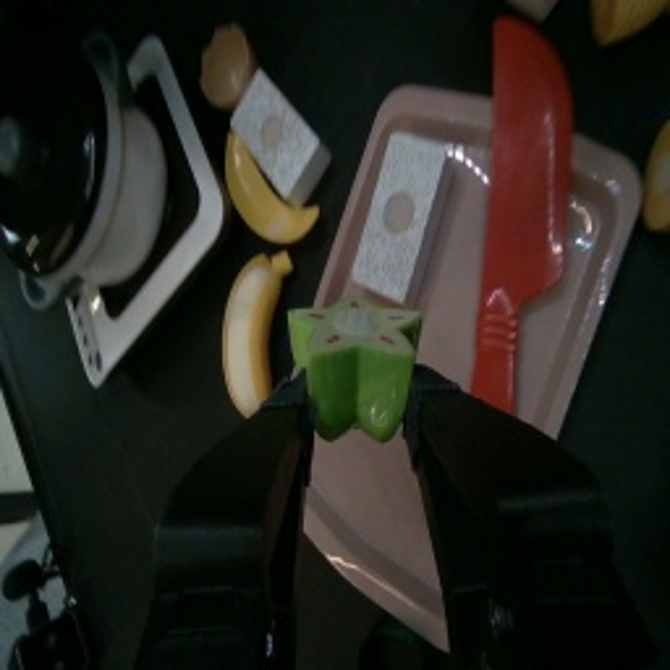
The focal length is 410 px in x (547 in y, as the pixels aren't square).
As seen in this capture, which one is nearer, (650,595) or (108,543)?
(650,595)

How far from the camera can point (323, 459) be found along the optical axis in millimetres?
277

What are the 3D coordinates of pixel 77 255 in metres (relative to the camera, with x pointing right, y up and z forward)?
(-0.170, 0.038, 0.266)

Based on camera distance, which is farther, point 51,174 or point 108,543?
point 108,543

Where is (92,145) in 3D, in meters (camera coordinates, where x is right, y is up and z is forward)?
(-0.151, 0.087, 0.252)

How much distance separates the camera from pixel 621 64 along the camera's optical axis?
216 millimetres

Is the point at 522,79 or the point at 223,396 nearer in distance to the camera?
the point at 522,79

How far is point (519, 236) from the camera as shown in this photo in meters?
0.219

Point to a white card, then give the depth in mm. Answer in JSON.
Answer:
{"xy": [401, 215], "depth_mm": 238}

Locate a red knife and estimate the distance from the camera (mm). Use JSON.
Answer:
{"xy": [527, 184], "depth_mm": 217}

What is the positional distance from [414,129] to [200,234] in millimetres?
159

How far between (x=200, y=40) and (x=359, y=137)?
0.560 feet

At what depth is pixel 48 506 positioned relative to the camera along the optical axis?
401 millimetres

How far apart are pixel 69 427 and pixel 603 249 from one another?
0.446 m

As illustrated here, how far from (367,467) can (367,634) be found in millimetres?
79

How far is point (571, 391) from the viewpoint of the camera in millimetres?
204

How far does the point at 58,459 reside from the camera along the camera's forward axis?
1.296 feet

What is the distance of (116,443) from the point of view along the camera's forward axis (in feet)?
1.188

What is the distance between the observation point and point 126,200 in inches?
10.94

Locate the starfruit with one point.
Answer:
(357, 367)
